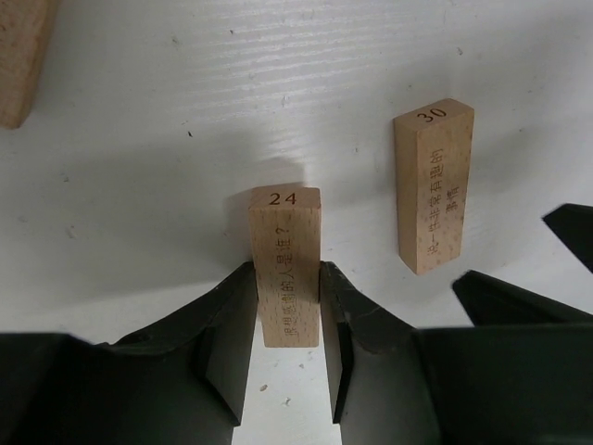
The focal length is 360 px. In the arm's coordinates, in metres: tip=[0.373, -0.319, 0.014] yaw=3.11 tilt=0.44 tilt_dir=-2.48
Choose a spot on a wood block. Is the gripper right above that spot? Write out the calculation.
Wood block: pixel (433, 134)
Spot straight below the gripper: (284, 267)
Offset right in the image ≈ 0.052 m
Offset up in the image ≈ 0.053 m
Image right, in the arm's axes = (cos(yaw), sin(yaw)) = (cos(3.11), sin(3.11)) = (-1.000, 0.032)
Image up, in the arm's axes = (-sin(yaw), cos(yaw)) = (-0.032, -1.000)
Move = offset right × image right + offset up × image up = 0.052 × (-1.000, 0.032) + 0.053 × (-0.032, -1.000) = (-0.054, -0.051) m
Goal = tip + move = (0.373, -0.319) + (-0.054, -0.051) = (0.319, -0.370) m
Length of the move = √((-0.054)² + (-0.051)²) = 0.074 m
Lined up (within 0.02 m)? 0.074 ≥ 0.02, so no
